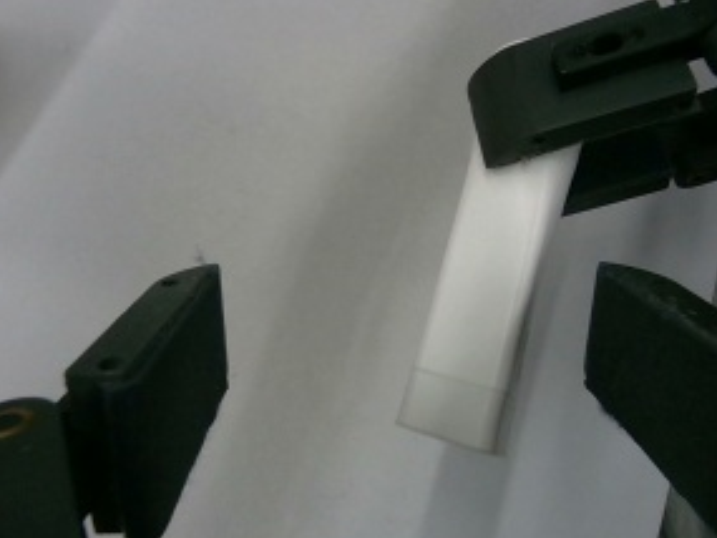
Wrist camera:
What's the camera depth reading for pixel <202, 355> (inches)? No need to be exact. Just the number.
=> 4
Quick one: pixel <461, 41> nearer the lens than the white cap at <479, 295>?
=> no
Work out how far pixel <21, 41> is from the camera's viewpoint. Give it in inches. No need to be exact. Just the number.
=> 9
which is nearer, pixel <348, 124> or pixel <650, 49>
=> pixel <650, 49>
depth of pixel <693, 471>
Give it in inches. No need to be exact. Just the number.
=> 3
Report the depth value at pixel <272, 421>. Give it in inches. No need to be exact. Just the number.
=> 7
